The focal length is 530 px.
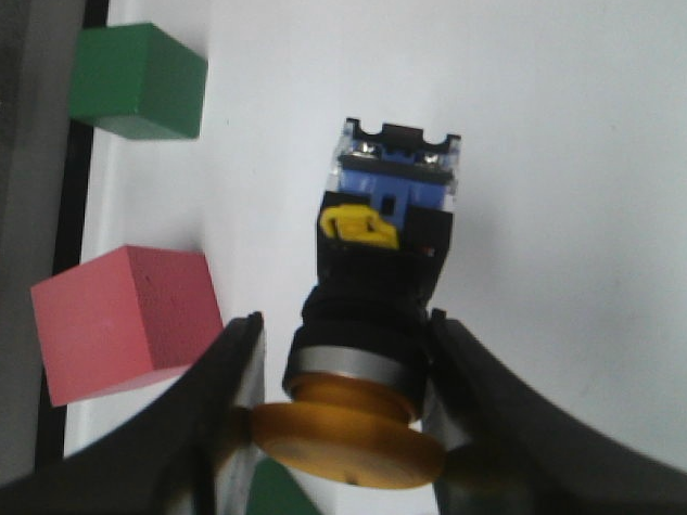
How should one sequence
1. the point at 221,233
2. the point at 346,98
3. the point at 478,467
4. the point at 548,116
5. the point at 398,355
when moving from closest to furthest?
the point at 478,467
the point at 398,355
the point at 548,116
the point at 346,98
the point at 221,233

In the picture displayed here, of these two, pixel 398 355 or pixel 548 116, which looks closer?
pixel 398 355

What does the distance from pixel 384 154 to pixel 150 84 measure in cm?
17.9

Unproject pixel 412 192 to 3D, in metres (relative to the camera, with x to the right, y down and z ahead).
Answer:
(0.016, -0.015, 0.125)

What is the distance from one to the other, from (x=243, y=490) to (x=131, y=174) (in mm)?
258

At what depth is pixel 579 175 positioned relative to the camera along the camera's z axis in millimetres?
228

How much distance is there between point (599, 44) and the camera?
22.9 cm

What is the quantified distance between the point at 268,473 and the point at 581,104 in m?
0.220

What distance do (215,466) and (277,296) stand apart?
198 mm

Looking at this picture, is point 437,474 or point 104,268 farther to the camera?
point 104,268

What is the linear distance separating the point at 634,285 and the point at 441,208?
0.135 metres

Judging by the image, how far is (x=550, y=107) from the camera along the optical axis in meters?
0.234

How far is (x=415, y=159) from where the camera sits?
131mm

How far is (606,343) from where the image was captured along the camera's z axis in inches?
8.66

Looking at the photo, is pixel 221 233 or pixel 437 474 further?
pixel 221 233

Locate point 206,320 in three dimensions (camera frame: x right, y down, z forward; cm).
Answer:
(-7.0, 3.2, 27.6)

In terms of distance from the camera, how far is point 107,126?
0.937 feet

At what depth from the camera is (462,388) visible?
0.092 m

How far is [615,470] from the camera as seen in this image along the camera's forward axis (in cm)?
6.3

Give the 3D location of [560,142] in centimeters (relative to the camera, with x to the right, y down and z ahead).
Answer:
(9.5, -5.0, 23.2)

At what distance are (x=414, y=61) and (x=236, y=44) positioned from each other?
108 mm

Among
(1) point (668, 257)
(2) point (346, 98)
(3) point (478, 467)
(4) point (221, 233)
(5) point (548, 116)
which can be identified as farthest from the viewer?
(4) point (221, 233)

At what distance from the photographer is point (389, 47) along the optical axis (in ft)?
0.874
